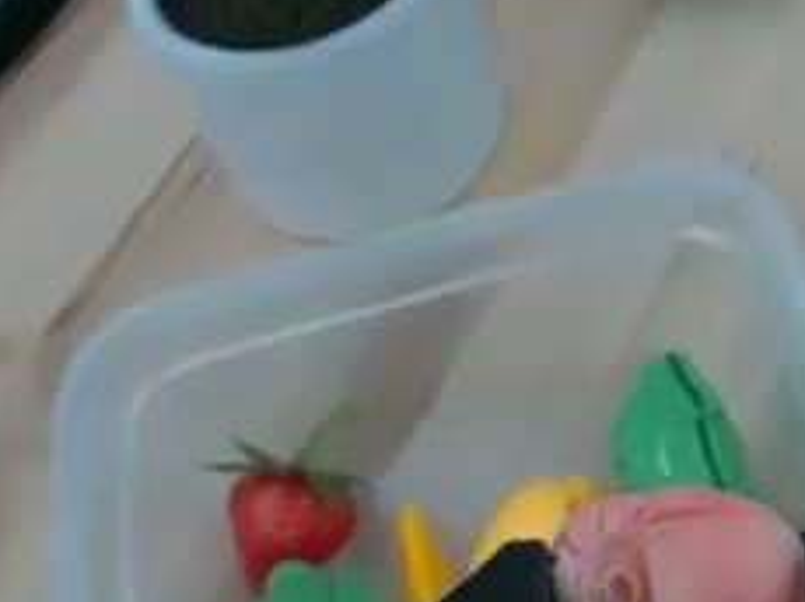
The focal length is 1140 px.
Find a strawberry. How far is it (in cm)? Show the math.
Location: (292, 512)
Edge pixels: (227, 524), (349, 490)
Apparent size = √((349 − 227)² + (524 − 490)²) = 127 px
Physical size ≈ 3.1 cm
Depth = focal length × physical size / apparent size = 1140 × 3.1 / 127 = 27.8 cm
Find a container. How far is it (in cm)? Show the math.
Location: (355, 117)
Edge pixels: (190, 93), (483, 12)
Apparent size = √((483 − 190)² + (93 − 12)²) = 304 px
Physical size ≈ 8.5 cm
Depth = focal length × physical size / apparent size = 1140 × 8.5 / 304 = 31.9 cm
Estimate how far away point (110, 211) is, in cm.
37.5
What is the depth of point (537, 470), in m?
0.303
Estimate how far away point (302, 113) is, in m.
0.307
